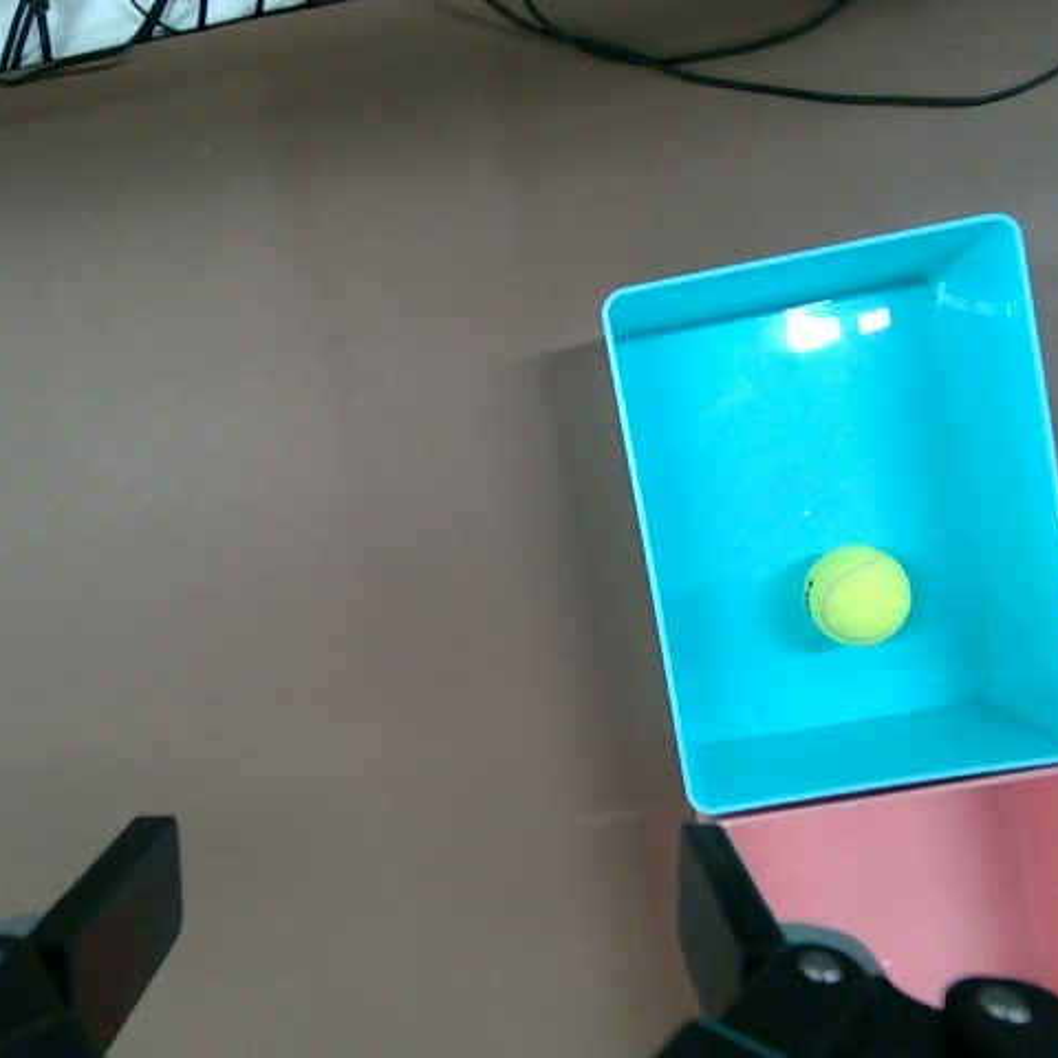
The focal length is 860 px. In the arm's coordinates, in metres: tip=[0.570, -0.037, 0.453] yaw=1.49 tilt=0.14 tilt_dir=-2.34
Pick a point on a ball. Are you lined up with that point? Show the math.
Ball: at (856, 594)
Where the gripper would land: (538, 595)
Gap right in the image ≈ 0.204 m
Gap up in the image ≈ 0.006 m
Image right, in the arm's axes = (cos(yaw), sin(yaw)) = (cos(1.49), sin(1.49)) = (0.081, 0.997)
Image up, in the arm's axes = (-sin(yaw), cos(yaw)) = (-0.997, 0.081)
Move = gap right × image right + gap up × image up = 0.204 × (0.081, 0.997) + 0.006 × (-0.997, 0.081) = (0.011, 0.204) m
Goal = tip + move = (0.570, -0.037) + (0.011, 0.204) = (0.581, 0.167) m
Length of the move = √(0.011² + 0.204²) = 0.204 m
Lined up (within 0.02 m)? 0.204 ≥ 0.02, so no
